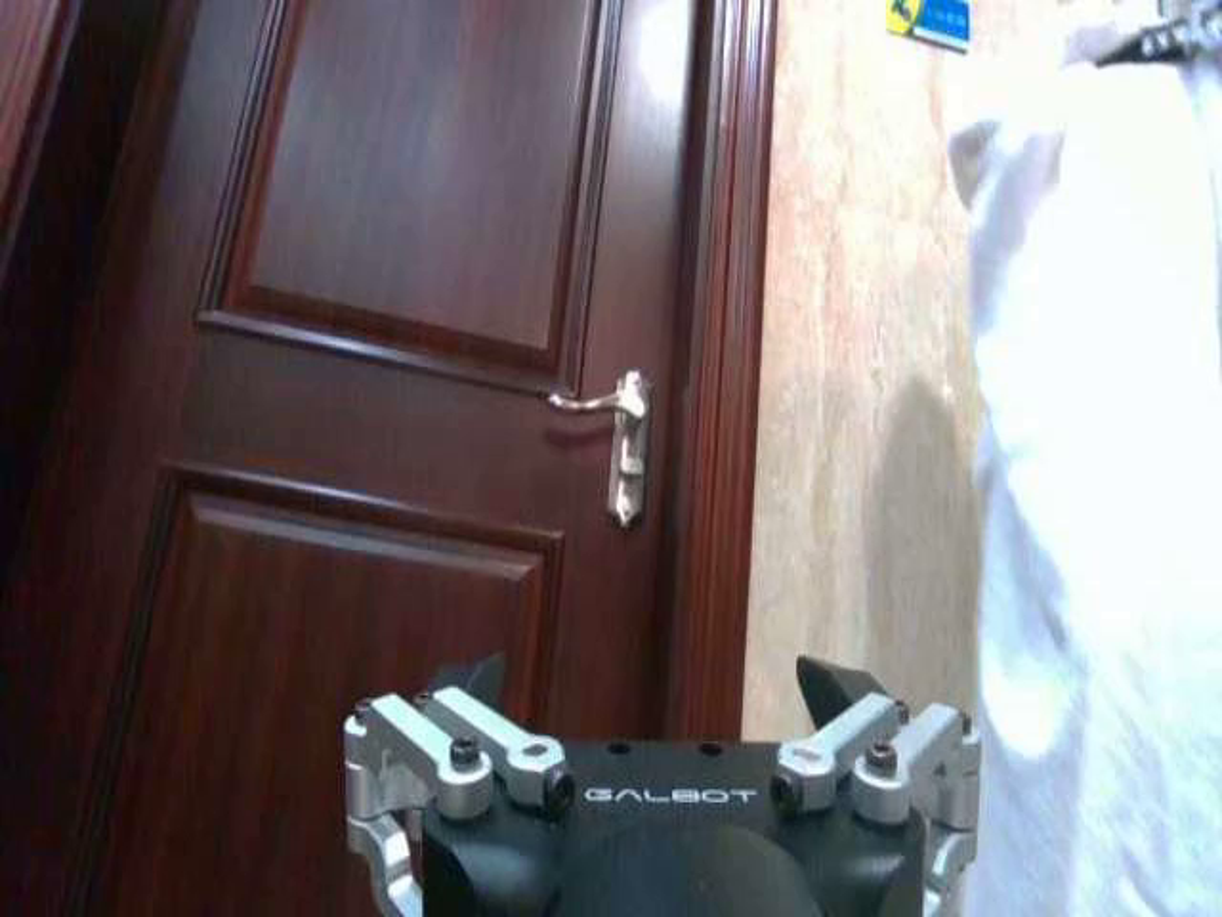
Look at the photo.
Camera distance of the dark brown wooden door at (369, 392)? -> About 0.740m.
